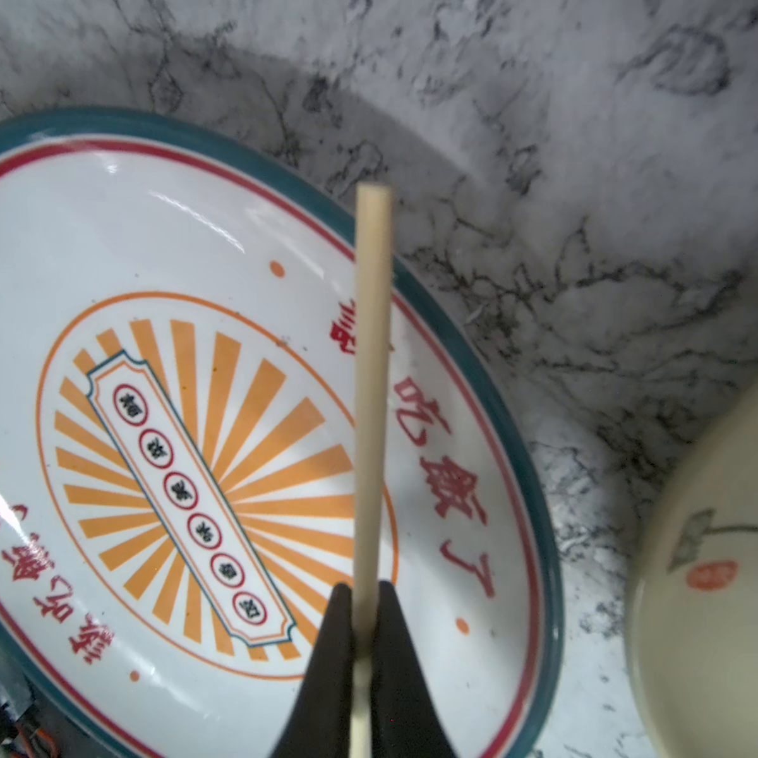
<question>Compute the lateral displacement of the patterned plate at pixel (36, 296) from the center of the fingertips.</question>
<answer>3.5 in to the left.</answer>
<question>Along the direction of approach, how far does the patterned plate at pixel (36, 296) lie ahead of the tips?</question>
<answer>1.9 in.</answer>
